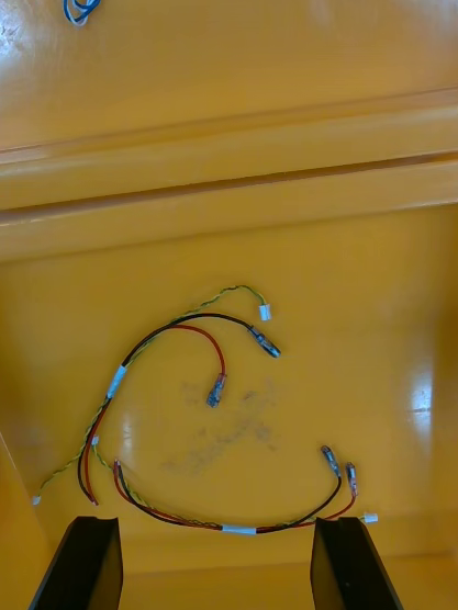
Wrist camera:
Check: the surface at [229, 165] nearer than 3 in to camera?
No
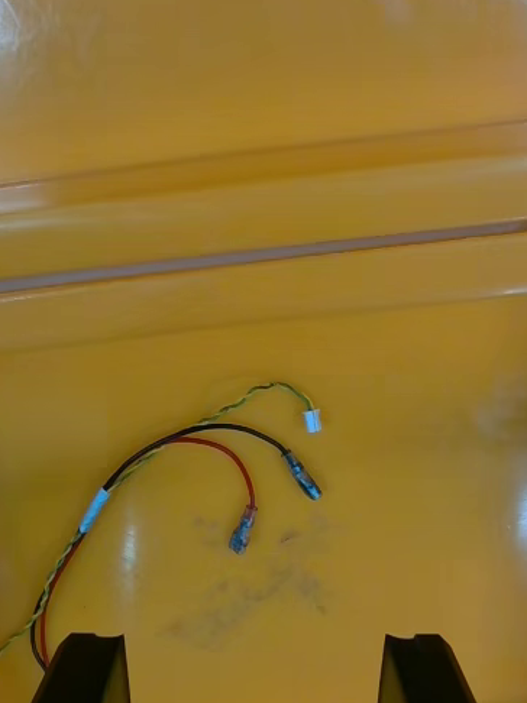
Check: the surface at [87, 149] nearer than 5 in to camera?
No
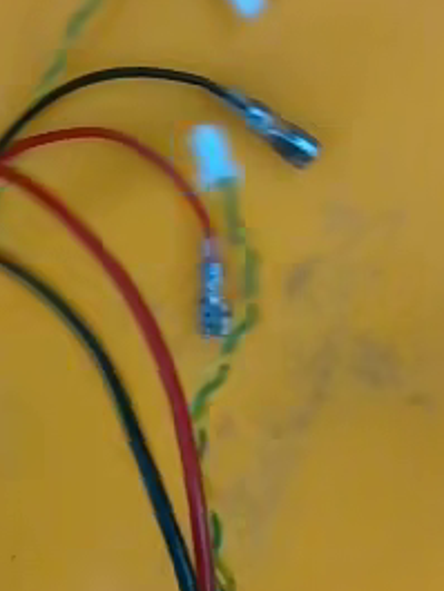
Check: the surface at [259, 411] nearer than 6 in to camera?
No
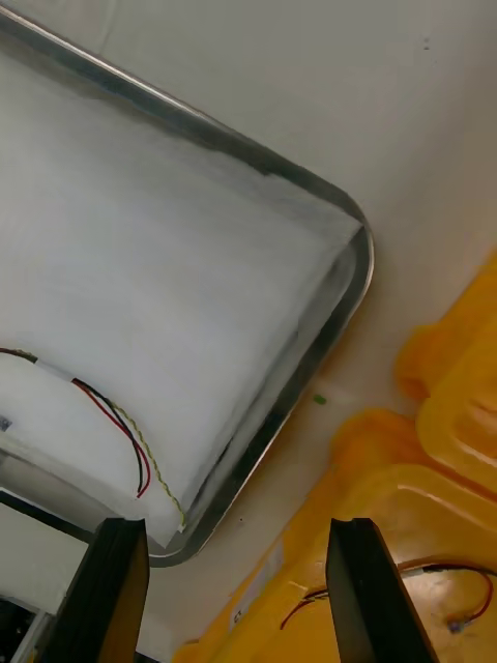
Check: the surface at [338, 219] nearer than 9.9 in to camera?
Yes
